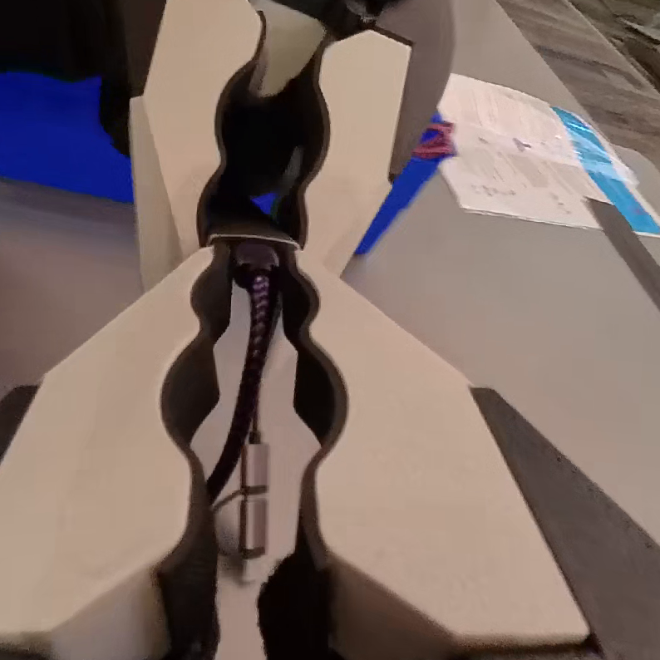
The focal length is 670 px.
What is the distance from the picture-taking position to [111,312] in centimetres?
36.6

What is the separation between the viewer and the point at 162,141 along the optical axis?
0.513 ft

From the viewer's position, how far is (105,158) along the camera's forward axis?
0.39 meters

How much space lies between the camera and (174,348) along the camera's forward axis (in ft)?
0.33

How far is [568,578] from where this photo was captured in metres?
0.07

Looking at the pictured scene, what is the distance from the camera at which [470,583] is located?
0.233 feet
